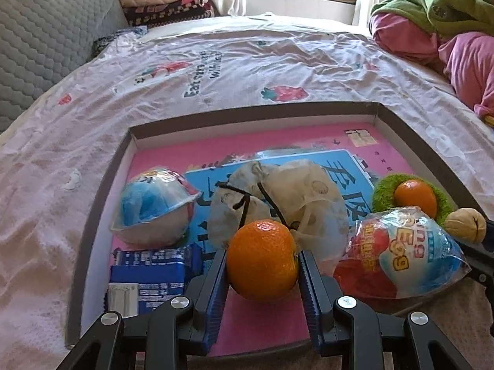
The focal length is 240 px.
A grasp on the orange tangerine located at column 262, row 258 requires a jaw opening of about 1.2 in.
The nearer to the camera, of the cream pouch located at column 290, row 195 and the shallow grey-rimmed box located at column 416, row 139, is the cream pouch.
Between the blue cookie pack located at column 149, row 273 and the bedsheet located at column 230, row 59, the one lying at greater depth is the bedsheet.
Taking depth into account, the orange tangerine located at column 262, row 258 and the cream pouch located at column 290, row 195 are 1.8 in apart.
